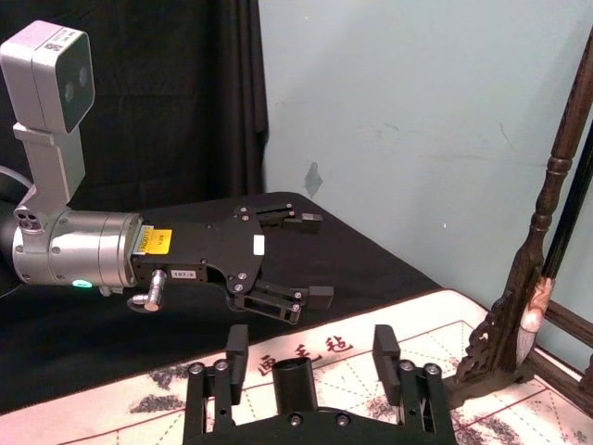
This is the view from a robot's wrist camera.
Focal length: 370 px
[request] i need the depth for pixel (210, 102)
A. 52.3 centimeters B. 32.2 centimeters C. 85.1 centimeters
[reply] C
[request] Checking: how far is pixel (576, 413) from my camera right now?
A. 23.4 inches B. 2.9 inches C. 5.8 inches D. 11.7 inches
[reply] D
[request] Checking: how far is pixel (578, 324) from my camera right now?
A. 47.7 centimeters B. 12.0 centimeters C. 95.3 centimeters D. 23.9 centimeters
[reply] D
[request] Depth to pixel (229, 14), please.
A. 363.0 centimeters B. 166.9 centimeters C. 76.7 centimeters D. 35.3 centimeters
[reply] C
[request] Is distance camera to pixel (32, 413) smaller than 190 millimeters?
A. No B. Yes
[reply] A
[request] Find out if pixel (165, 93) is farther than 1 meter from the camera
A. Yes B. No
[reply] B
